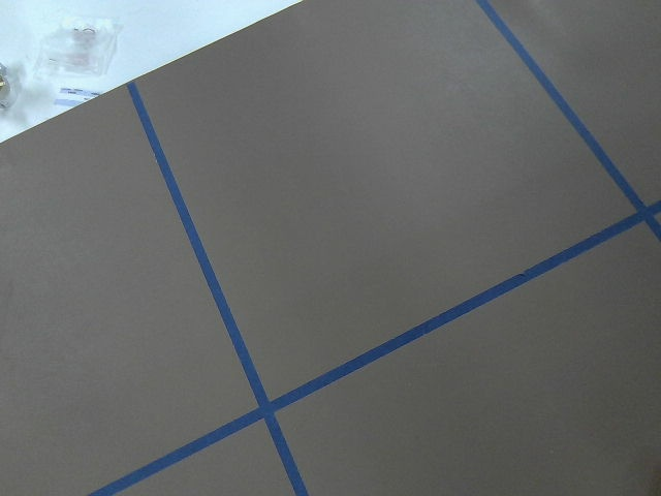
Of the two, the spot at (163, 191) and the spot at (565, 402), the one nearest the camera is the spot at (565, 402).
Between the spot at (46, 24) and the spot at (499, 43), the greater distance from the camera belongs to the spot at (46, 24).
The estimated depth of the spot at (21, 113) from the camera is 0.688m.
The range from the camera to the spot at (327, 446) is 0.427m.
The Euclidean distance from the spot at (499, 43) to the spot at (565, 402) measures 0.378m.
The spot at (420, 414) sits 0.427m from the camera.
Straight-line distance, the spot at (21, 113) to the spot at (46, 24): 0.152m.
